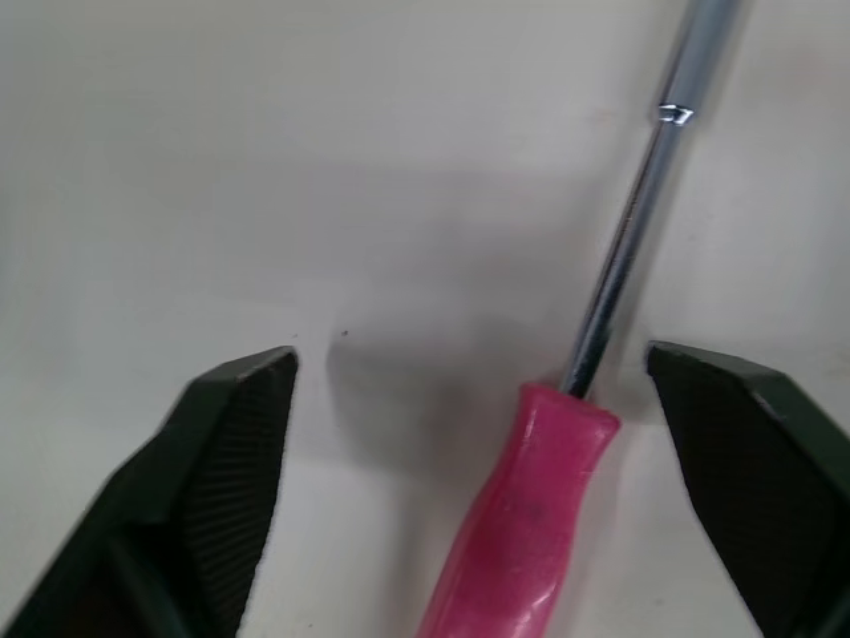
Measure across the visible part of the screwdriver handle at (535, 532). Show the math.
Actual size ≈ 1.9 cm
Edge pixels: (472, 507), (570, 547)
Size in the image = √((570 − 472)² + (547 − 507)²) = 106 px
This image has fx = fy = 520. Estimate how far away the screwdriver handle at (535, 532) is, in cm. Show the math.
Depth = focal length × actual size / size in the image = 520 × 1.9 / 106 = 9.3 cm
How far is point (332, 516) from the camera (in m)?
0.105
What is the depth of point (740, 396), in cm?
7.1
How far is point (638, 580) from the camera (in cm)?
9.3
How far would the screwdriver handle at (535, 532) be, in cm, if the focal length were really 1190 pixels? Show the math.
Depth = focal length × actual size / size in the image = 1190 × 1.9 / 106 = 21.3 cm
